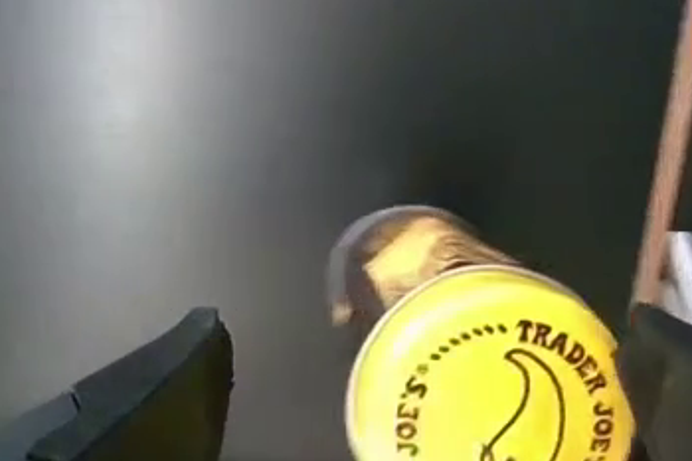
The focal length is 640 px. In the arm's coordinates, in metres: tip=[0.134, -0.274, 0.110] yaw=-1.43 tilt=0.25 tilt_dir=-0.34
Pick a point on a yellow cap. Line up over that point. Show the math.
Yellow cap: pixel (520, 432)
Where the gripper would land: (426, 342)
Offset right in the image ~ 0.014 m
Offset up in the image ~ -0.013 m
Image right, in the arm's axes = (cos(yaw), sin(yaw)) = (cos(-1.43), sin(-1.43)) = (0.140, -0.990)
Image up, in the arm's axes = (-sin(yaw), cos(yaw)) = (0.990, 0.140)
Move = offset right * image right + offset up * image up = 0.014 * (0.140, -0.990) + (-0.013) * (0.990, 0.140) = (-0.011, -0.016) m
New position = tip + move = (0.134, -0.274) + (-0.011, -0.016) = (0.123, -0.290) m
Distance to move = sqrt((-0.011)**2 + (-0.016)**2) = 0.019 m
Already lined up (within 0.02 m)? 0.019 < 0.02, so yes
